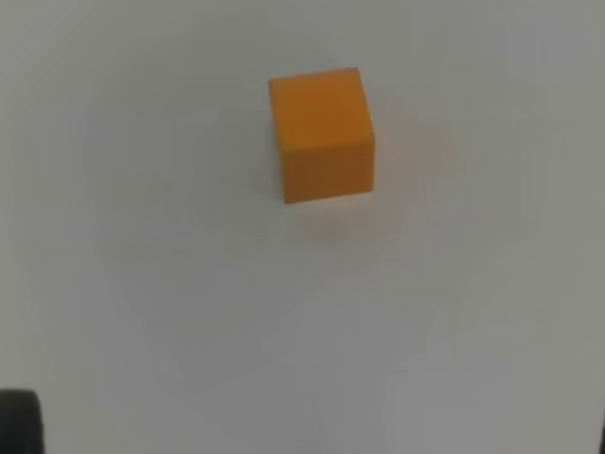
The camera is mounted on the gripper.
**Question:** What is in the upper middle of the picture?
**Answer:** It is an orange cube.

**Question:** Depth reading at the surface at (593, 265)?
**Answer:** 0.380 m.

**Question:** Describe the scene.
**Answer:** A single orange cube sits on a plain, light grey surface, seen from above. Dark shapes, probably parts of the gripper, show at the lower left corner and the lower right edge.

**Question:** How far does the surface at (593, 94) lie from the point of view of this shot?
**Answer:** 0.432 m.

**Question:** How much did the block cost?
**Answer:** Can't tell from the photo.

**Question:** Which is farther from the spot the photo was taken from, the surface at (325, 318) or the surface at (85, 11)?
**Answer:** The surface at (85, 11).

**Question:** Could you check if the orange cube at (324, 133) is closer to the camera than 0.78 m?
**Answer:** Yes.

